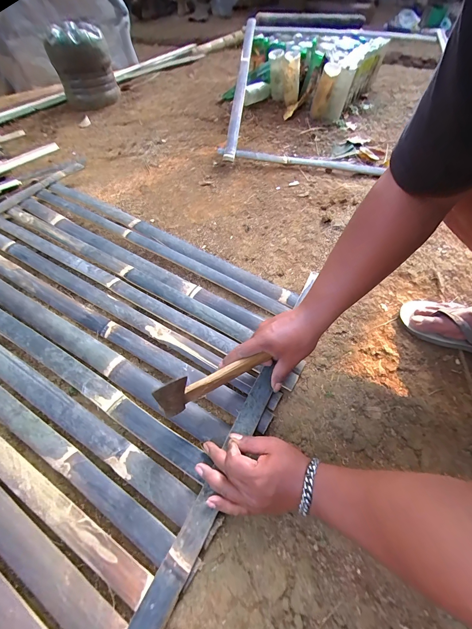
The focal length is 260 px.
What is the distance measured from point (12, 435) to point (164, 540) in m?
0.290

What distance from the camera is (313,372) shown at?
0.476 meters

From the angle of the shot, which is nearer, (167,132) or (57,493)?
(57,493)

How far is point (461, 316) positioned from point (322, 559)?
460 millimetres

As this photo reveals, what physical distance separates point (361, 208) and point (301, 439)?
352 millimetres

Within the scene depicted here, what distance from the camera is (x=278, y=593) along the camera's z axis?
1.028 feet

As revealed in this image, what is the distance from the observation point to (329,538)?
35.4 centimetres

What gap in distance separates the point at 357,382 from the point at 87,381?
0.472 metres

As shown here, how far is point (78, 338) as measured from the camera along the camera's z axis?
0.492 meters

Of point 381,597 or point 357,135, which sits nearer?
point 381,597

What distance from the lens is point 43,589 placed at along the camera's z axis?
0.308m

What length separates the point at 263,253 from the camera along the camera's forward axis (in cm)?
66.4

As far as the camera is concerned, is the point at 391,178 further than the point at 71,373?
No

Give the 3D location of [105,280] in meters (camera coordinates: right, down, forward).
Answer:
(-0.288, -0.074, 0.579)

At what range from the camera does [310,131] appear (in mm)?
1052

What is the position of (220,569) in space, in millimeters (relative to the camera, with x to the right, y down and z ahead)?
(-19, 316, 325)

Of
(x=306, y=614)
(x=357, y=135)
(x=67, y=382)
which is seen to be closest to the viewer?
(x=306, y=614)

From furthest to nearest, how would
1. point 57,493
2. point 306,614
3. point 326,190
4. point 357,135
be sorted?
point 357,135 → point 326,190 → point 57,493 → point 306,614

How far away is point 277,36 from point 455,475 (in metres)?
1.680

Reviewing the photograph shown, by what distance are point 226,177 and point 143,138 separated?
444 millimetres

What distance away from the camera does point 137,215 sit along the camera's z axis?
744 mm

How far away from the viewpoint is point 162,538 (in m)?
0.331

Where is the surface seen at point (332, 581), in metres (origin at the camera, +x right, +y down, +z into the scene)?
(0.119, 0.332, 0.326)
